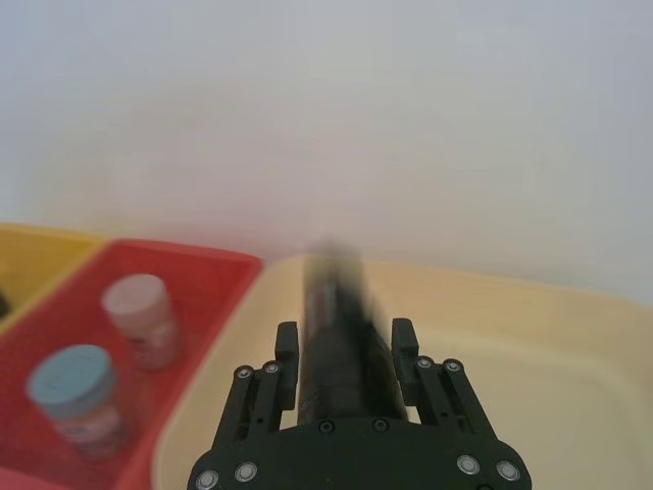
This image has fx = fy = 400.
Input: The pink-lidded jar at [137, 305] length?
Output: 4.1 inches
